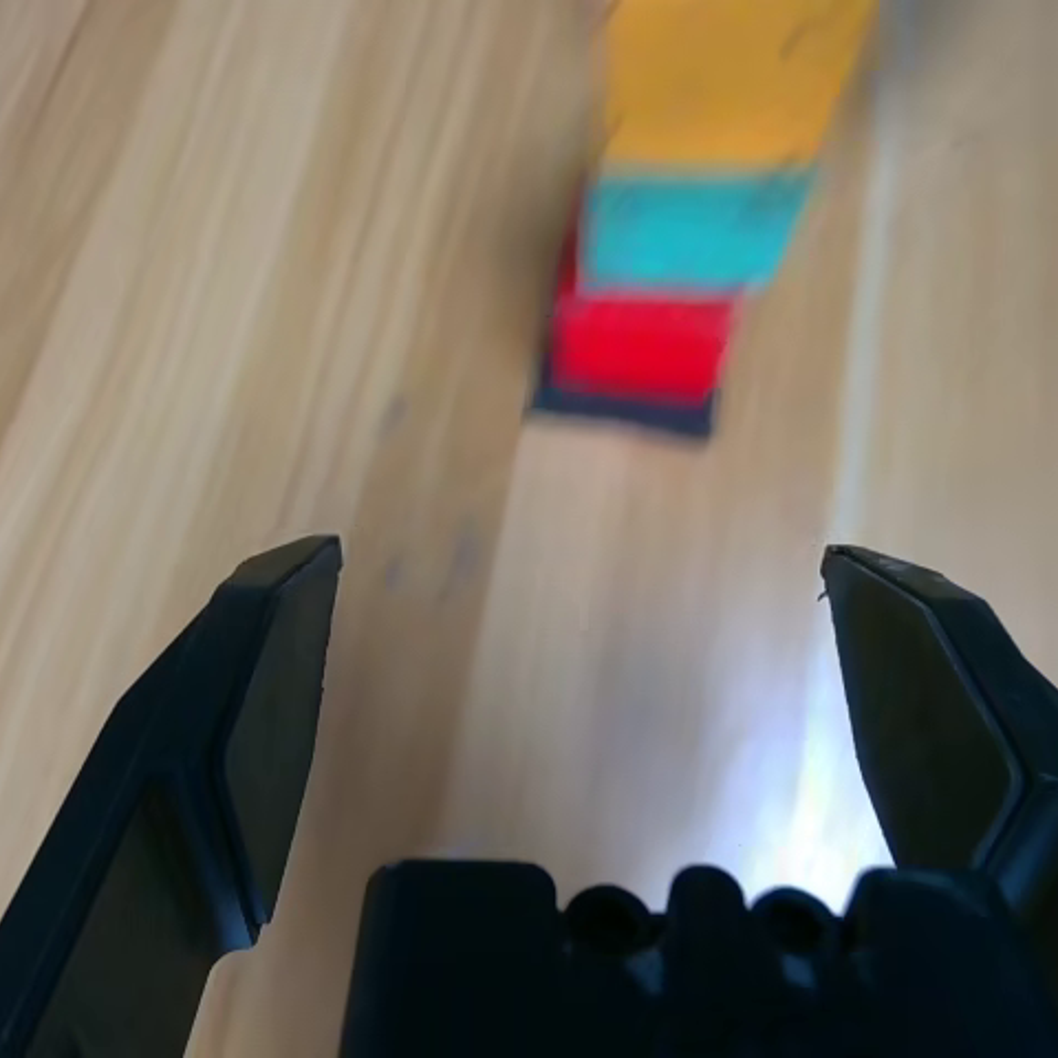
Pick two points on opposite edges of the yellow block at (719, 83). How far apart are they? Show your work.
Actual size ≈ 3.6 cm
Endpoints: (609, 83), (845, 83)
Size in pixels = 845 - 609 = 236 px
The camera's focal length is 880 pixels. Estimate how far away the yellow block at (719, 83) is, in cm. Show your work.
Distance = focal length · actual size / size in pixels = 880 · 3.6 / 236 = 13.4 cm
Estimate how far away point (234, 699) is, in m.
0.083
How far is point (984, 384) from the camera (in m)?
0.218
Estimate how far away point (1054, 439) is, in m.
0.213
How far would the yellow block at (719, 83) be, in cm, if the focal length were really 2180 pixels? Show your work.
Distance = focal length · actual size / size in pixels = 2180 · 3.6 / 236 = 33.3 cm
